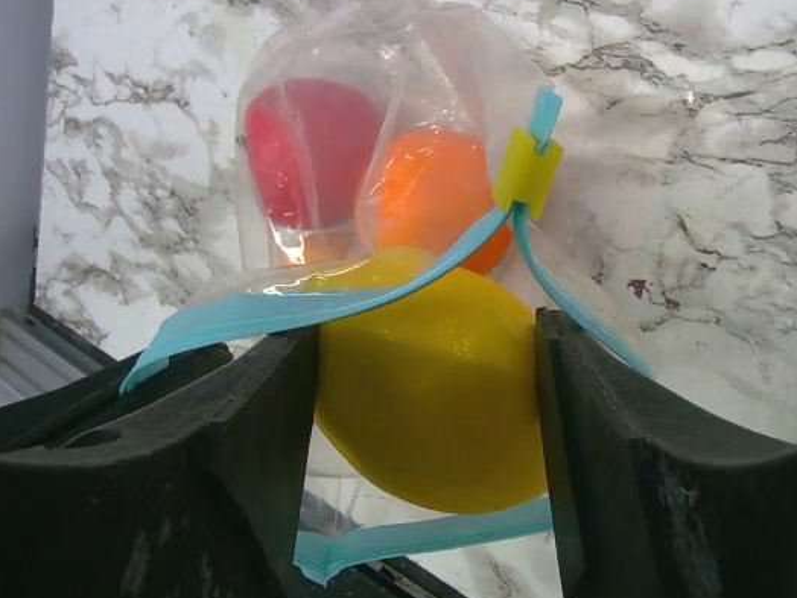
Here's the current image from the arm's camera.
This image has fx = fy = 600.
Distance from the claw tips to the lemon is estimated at 0.021m.
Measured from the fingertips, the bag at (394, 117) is 0.183m away.
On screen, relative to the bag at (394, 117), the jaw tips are lower.
